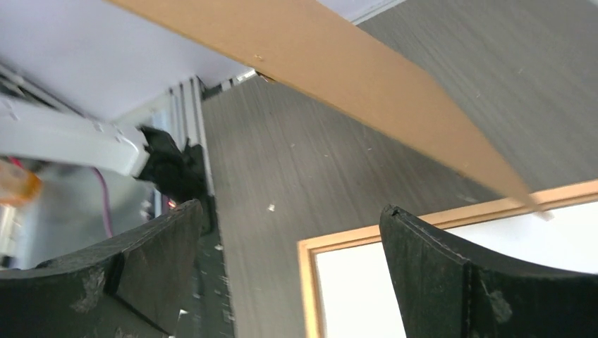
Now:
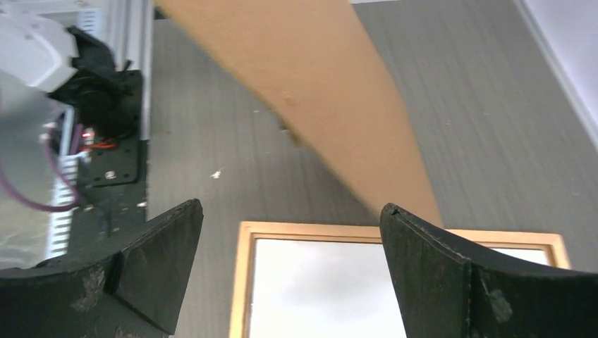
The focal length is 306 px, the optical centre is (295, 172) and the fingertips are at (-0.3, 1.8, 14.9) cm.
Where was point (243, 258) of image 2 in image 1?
[306, 273]
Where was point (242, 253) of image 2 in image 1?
[304, 269]
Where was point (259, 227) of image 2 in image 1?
[314, 242]
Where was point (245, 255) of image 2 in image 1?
[307, 271]
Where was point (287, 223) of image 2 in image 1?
[339, 233]
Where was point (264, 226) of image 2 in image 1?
[319, 240]
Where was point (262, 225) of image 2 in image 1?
[317, 240]
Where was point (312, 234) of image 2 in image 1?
[365, 236]
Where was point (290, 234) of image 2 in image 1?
[344, 242]
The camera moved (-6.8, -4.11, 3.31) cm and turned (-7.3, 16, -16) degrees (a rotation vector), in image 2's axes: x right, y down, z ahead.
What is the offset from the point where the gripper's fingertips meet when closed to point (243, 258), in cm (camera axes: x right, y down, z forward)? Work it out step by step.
In image 1: (306, 273)
Lens distortion: small
With the camera's turn undone = (306, 273) rotated by (7.3, -16, 16) degrees = (198, 222)
Parallax in x = 198 - 243 = -45 px
Pixels from centre = 198 - 295 = -97 px
Depth = (focal length × move right - pixels from centre × move ahead) / parallax = (306 × (-6.8) - (-97) × 3.31) / (-45) = (-2080.8 - (-321.07)) / (-45) = -1759.73 / (-45) = 39.1 cm
Right of the camera = (x - centre x) × depth / focal length = (243 - 295) × 39.1 / 306 = -6.6 cm
Down from the camera = (y - centre y) × depth / focal length = (258 - 172) × 39.1 / 306 = 11.0 cm
Offset = (right, down, depth) - fingertips = (-6.6, 11.0, 39.1) - (-0.3, 1.8, 14.9) = (-6.3, 9.2, 24.2) cm
Is that point where the fingertips would close? no
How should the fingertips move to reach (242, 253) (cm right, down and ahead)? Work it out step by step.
In image 1: (304, 269)
Lens distortion: small
With the camera's turn undone = (304, 269) rotated by (7.3, -16, 16) degrees = (197, 218)
Parallax in x = 197 - 242 = -45 px
Pixels from centre = 197 - 295 = -98 px
Depth = (focal length × move right - pixels from centre × move ahead) / parallax = (306 × (-6.8) - (-98) × 3.31) / (-45) = (-2080.8 - (-324.38)) / (-45) = -1756.42 / (-45) = 39.0 cm
Right of the camera = (x - centre x) × depth / focal length = (242 - 295) × 39.0 / 306 = -6.8 cm
Down from the camera = (y - centre y) × depth / focal length = (253 - 172) × 39.0 / 306 = 10.3 cm
Offset = (right, down, depth) - fingertips = (-6.8, 10.3, 39.0) - (-0.3, 1.8, 14.9) = (-6.5, 8.5, 24.1) cm
Is that point where the fingertips would close? no
